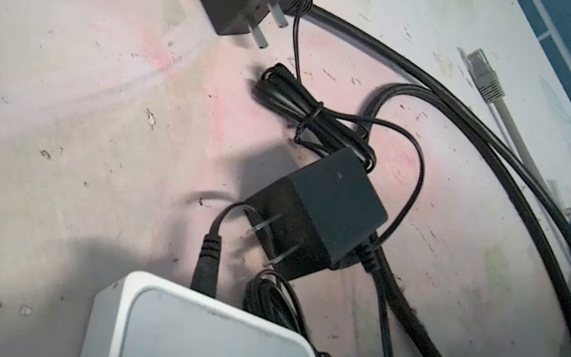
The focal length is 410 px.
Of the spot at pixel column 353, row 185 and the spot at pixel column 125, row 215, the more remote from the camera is the spot at pixel column 353, row 185.
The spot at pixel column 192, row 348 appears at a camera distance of 104 mm.
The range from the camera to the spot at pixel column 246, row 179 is 183 mm.
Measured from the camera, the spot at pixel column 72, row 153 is 127 mm away.
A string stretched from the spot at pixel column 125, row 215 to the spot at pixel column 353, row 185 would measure 95 mm.
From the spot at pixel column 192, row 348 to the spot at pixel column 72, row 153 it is 72 mm.
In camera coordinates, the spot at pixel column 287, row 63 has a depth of 245 mm.
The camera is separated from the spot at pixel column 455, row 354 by 244 mm.
